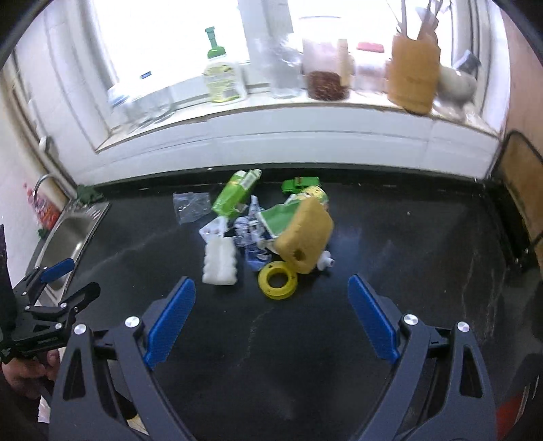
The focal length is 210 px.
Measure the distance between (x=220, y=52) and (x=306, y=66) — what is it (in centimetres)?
16.5

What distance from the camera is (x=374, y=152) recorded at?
0.363 meters

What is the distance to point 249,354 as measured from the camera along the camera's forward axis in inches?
9.73

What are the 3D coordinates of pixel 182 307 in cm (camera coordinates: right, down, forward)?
(-4.7, 4.4, 9.4)

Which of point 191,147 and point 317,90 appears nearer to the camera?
point 317,90

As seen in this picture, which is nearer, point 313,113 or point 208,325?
point 208,325

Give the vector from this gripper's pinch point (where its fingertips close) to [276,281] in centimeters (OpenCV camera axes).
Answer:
(0.4, 5.4, 18.2)

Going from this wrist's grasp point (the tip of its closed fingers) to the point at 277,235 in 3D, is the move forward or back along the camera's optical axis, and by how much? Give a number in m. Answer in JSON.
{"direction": "forward", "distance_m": 0.178}

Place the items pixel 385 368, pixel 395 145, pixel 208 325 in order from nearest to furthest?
pixel 385 368, pixel 208 325, pixel 395 145

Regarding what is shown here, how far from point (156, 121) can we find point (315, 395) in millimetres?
626

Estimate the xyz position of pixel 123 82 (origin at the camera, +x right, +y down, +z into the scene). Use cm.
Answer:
(-41.5, -38.9, 36.2)

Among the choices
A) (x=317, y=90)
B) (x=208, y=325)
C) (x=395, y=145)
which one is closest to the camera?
(x=208, y=325)

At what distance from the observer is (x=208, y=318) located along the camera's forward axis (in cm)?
28.9

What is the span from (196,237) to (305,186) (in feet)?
0.783

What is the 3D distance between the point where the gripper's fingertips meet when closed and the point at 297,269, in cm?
15.8

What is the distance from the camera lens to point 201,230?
39.5 cm

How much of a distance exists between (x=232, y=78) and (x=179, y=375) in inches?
20.60

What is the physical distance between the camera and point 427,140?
307 mm

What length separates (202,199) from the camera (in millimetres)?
405

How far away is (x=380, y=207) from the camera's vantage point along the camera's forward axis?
1.210 ft

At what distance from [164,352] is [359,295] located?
3.88 inches

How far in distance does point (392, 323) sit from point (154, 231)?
1.569 feet

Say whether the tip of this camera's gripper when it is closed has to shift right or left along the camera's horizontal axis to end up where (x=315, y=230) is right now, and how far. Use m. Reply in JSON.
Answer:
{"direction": "right", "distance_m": 0.059}

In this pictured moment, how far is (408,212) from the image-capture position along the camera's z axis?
1.146 feet

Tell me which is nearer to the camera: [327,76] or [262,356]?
[262,356]

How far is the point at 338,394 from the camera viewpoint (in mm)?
192

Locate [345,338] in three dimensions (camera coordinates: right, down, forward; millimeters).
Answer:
(99, 159, 242)
